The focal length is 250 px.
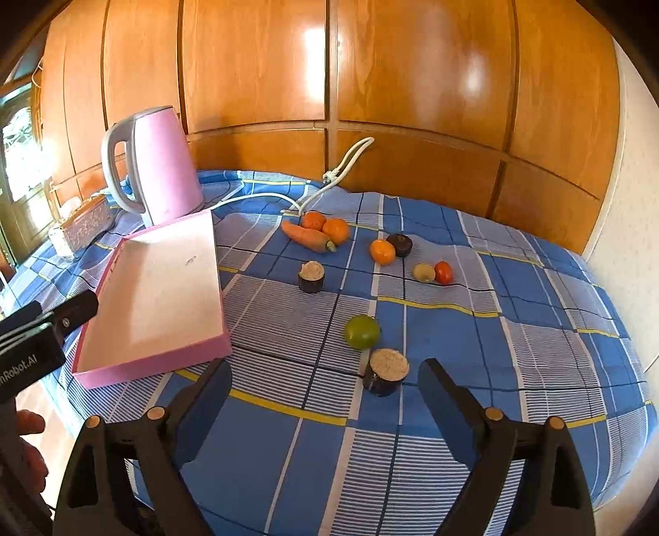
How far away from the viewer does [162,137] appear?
12.66 inches

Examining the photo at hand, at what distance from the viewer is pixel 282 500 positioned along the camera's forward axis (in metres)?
0.129

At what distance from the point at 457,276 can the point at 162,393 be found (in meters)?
0.381

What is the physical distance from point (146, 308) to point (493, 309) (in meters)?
0.438

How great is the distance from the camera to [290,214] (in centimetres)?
41.8

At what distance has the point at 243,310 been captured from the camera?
0.268 meters

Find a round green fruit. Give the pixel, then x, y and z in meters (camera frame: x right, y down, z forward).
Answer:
(362, 332), at (0.034, 0.040, 0.225)

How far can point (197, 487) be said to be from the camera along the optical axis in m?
0.127

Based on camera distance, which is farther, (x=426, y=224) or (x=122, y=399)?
(x=426, y=224)

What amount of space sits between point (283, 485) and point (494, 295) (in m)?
0.332

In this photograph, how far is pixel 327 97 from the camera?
408 millimetres

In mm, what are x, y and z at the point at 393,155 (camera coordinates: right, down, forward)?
(143, -275, 461)

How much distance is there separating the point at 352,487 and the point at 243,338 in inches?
6.60

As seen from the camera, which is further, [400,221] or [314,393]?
[400,221]

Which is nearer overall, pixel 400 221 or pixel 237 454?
pixel 237 454

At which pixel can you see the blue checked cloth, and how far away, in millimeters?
(494, 351), 225 millimeters

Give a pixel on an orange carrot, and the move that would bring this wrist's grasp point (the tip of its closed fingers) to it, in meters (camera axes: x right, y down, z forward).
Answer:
(308, 237), offset (-0.023, -0.106, 0.220)

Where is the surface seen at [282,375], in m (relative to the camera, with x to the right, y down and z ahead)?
(-0.036, 0.076, 0.209)

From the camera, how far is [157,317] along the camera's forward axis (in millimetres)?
248

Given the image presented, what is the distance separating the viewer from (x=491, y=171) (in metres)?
0.420
